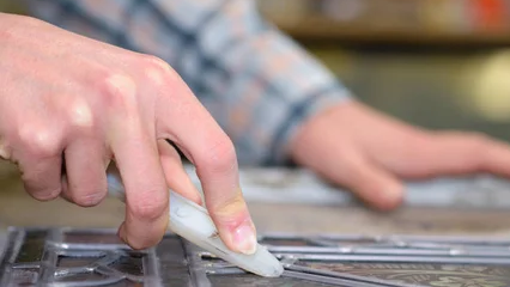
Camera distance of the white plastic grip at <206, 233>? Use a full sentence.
From the viewpoint of this photo, the white plastic grip at <206, 233> is 68.1cm away.
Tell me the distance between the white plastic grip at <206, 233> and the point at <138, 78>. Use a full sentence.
Measured in 3D, the distance from the white plastic grip at <206, 233> to the point at <138, 78> is 8.8cm.
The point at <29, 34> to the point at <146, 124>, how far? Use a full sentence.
Between the point at <29, 34> and the point at <146, 124>, the distance is 8.8cm.
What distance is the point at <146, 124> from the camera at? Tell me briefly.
The camera depth at the point at <146, 124> is 65.7cm.
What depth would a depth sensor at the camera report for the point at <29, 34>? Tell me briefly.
The camera depth at the point at <29, 34> is 68.4cm.
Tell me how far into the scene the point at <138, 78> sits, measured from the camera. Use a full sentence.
Relative to the camera, the point at <138, 78> sits at a depth of 66.1cm.
